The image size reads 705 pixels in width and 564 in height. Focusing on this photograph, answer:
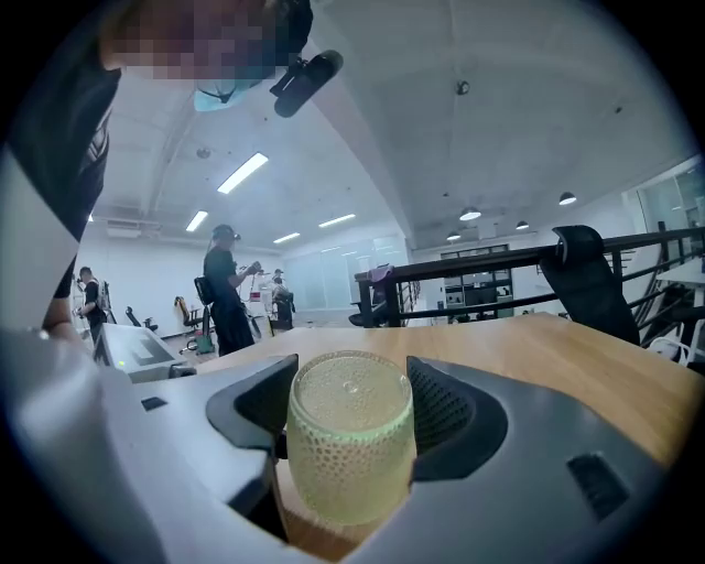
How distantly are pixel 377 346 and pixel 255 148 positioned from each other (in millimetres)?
3708

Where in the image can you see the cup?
[351,441]

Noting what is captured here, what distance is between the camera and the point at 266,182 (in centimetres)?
328.6

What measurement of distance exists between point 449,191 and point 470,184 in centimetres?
59.3

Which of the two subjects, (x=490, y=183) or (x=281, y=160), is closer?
(x=281, y=160)

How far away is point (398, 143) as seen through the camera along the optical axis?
96.91 inches

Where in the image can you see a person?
(230, 292)

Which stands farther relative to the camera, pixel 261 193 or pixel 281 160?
pixel 261 193

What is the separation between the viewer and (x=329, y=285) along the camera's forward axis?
19.702ft

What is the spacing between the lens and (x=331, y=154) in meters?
2.880

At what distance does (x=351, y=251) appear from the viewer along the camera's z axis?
5711mm

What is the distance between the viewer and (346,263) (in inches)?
227.73

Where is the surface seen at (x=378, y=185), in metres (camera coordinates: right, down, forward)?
(0.329, -1.210, 1.999)

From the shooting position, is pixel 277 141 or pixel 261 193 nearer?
pixel 277 141

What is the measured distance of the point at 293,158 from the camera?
2801mm

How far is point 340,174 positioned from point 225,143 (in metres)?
2.479

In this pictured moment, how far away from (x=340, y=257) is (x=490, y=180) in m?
5.142

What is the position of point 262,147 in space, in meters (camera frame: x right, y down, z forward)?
(-1.663, -2.407, 2.355)

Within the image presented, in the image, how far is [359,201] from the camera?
15.073 feet
